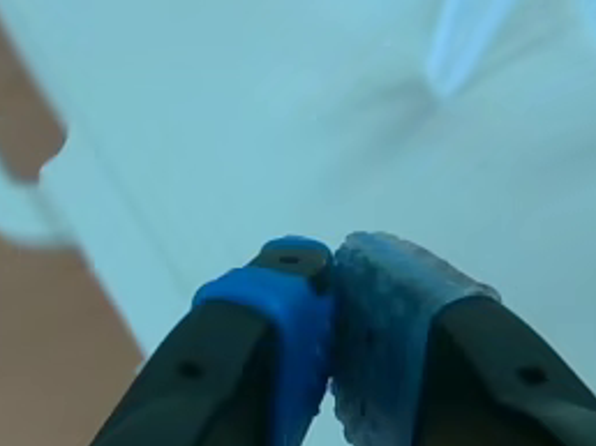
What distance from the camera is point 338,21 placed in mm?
356

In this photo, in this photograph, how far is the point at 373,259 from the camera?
0.400 feet

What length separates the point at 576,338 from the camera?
310mm

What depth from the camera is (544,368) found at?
0.310ft

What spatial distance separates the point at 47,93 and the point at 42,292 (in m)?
0.23

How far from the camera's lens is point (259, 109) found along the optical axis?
34.1 cm

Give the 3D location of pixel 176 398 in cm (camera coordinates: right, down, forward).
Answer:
(-1.2, 1.7, 8.8)

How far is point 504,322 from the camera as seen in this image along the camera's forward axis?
10.3 cm

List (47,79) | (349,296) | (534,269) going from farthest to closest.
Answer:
(47,79)
(534,269)
(349,296)

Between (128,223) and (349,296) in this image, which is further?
(128,223)

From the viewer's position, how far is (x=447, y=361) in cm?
10.1

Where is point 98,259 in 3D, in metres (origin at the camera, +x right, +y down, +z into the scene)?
(-0.070, 0.013, 0.315)

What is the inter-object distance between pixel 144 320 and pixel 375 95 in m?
0.12

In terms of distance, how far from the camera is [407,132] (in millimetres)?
338

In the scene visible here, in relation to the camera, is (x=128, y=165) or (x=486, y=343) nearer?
(x=486, y=343)

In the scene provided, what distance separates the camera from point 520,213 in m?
0.33

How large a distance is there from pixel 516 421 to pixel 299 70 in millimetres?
274

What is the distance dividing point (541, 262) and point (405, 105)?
76 millimetres

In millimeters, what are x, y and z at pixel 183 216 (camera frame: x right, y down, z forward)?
(-41, -2, 324)

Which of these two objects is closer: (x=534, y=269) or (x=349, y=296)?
(x=349, y=296)

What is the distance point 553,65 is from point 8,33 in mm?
211

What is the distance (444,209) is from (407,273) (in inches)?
8.46

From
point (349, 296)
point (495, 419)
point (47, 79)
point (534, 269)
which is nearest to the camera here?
point (495, 419)
